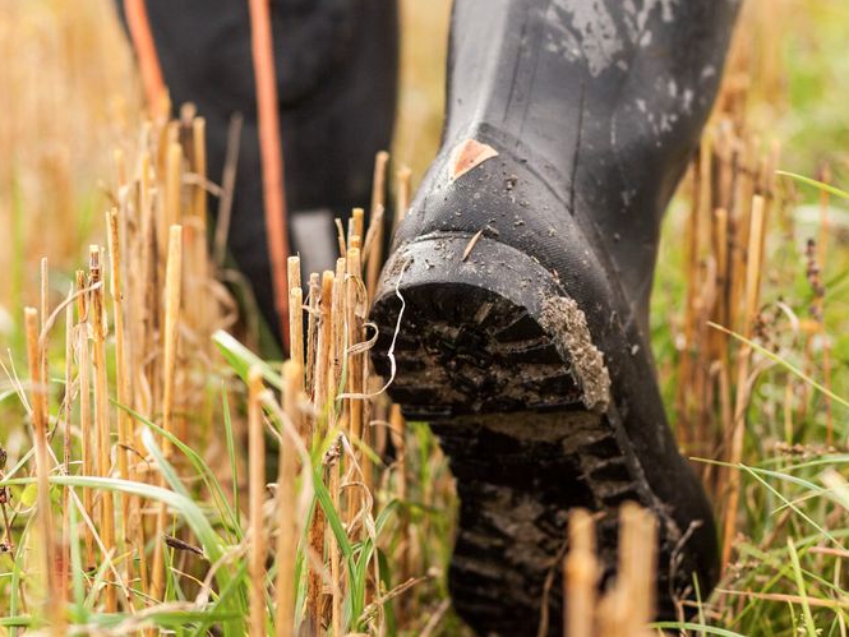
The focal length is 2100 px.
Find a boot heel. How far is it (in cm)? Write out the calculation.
Pixel: (483, 333)
Endpoints: (382, 287), (609, 383)
Size in pixels = √((609 - 382)² + (383 - 287)²) = 246 px
True size ≈ 8.4 cm
Distance = focal length × true size / size in pixels = 2100 × 8.4 / 246 = 71.7 cm
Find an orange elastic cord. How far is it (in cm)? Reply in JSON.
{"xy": [258, 19], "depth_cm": 95.0}
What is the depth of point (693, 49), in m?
0.823
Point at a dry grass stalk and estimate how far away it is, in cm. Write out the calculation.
Pixel: (743, 377)
Endpoints: (725, 563), (758, 195)
Size in pixels = √((758 - 725)² + (563 - 195)²) = 369 px
True size ≈ 14.7 cm
Distance = focal length × true size / size in pixels = 2100 × 14.7 / 369 = 83.7 cm
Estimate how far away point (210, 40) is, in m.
0.965
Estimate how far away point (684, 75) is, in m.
0.819
